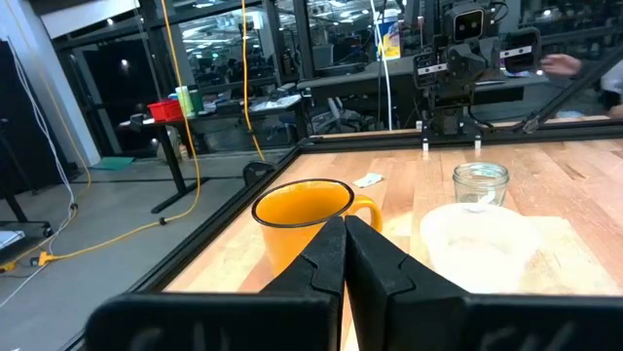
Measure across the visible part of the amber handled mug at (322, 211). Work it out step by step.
Physical span ≈ 12.0 cm
Edge pixels: (264, 236), (362, 195)
Span in the image = √((362 − 264)² + (236 − 195)²) = 106 px
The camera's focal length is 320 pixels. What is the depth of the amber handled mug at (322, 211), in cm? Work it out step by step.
Distance = focal length × physical span ÷ span in the image = 320 × 12.0 ÷ 106 = 36.2 cm
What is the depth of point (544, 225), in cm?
39.0
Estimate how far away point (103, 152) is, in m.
4.275
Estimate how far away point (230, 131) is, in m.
3.772
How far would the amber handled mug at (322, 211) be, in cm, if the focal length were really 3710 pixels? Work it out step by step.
Distance = focal length × physical span ÷ span in the image = 3710 × 12.0 ÷ 106 = 420.0 cm
